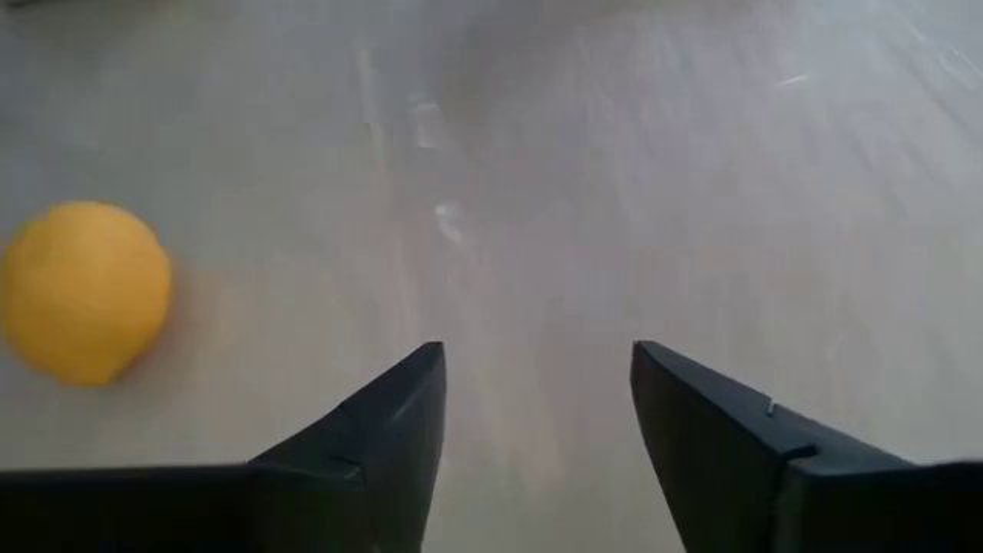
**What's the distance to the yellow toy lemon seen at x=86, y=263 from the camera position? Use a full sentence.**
The image puts the yellow toy lemon seen at x=86, y=263 at a depth of 19.6cm.

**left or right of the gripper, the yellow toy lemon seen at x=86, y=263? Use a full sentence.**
Relative to my fingers, the yellow toy lemon seen at x=86, y=263 is on my left.

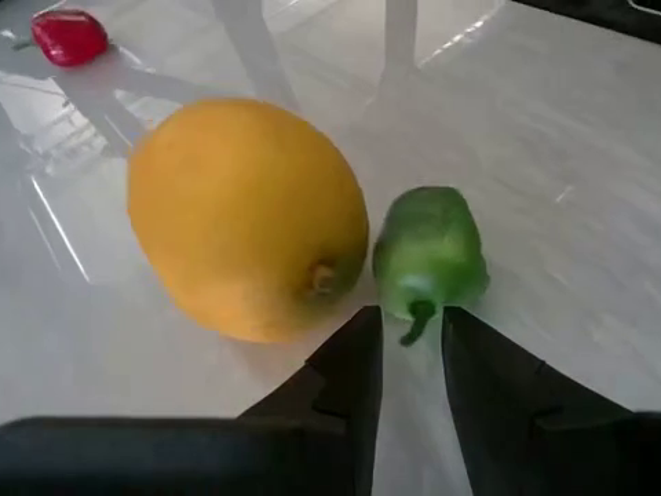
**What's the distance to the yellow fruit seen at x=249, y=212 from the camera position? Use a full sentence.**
The image puts the yellow fruit seen at x=249, y=212 at a depth of 9.1cm.

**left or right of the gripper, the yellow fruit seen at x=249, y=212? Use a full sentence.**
Relative to my fingers, the yellow fruit seen at x=249, y=212 is on my left.

